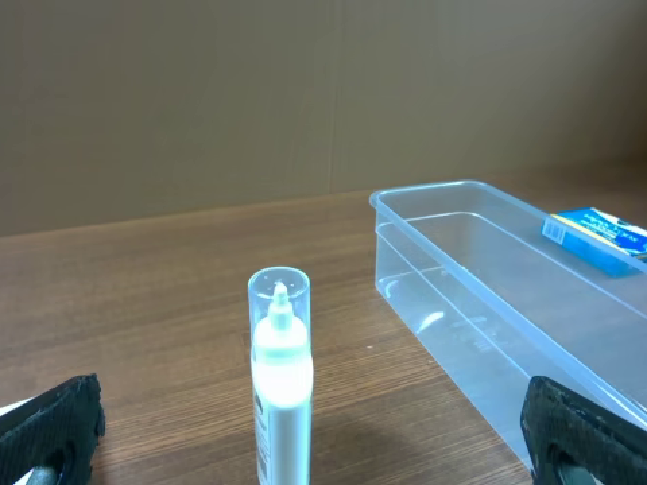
**Is the container at (512, 310) further left than the gripper is? (Y/N)**
N

**After going 62 mm forward, am I still short of the container at (512, 310)? (Y/N)**
Y

